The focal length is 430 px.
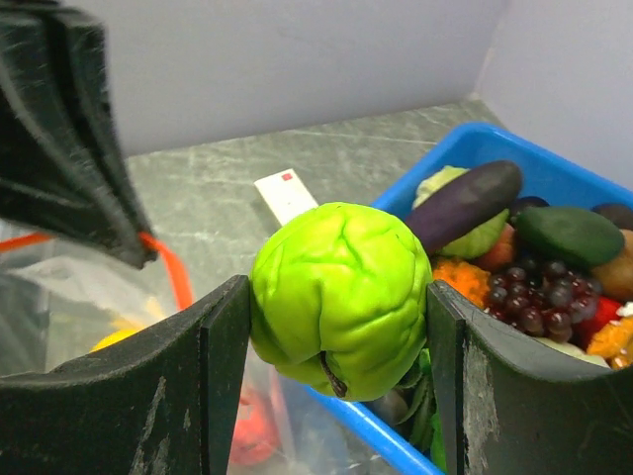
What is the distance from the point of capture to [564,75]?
0.585m

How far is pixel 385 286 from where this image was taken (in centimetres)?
12.5

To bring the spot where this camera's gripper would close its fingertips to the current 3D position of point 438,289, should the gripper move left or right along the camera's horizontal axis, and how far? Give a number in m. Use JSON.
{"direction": "right", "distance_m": 0.029}

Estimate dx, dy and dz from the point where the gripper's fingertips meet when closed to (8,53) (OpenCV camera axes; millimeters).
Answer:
(-134, -93, 36)

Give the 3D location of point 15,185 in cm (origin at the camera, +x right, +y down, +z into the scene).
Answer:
(-14.7, -2.5, 22.4)

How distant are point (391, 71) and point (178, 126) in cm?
35.3

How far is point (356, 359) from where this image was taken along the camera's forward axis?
0.127 m

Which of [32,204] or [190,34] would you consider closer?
[32,204]

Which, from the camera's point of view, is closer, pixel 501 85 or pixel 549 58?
pixel 549 58

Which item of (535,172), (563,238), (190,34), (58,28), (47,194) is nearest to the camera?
(58,28)

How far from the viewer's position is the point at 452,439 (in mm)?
115

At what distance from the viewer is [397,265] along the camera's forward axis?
131 mm

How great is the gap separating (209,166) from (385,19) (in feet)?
1.136

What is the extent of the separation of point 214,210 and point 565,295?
44.3 centimetres

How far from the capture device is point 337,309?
0.123 meters

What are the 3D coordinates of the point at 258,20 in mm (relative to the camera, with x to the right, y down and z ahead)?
(-78, -296, 591)

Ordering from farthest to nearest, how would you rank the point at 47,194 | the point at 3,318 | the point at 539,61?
the point at 539,61 > the point at 3,318 > the point at 47,194

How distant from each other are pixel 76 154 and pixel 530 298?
0.363 m

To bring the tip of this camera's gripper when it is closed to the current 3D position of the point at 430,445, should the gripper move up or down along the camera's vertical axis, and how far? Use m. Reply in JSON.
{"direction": "down", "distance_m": 0.165}

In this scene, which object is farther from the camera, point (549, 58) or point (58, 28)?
point (549, 58)

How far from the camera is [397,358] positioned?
13.0 centimetres

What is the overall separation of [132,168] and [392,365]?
2.023 feet

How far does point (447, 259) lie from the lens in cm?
42.4

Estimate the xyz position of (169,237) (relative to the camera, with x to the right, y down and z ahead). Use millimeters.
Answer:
(-187, -1, 573)

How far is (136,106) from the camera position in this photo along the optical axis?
0.635m

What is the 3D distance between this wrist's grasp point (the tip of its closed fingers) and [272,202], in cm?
42.4

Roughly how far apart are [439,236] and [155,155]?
1.554 feet
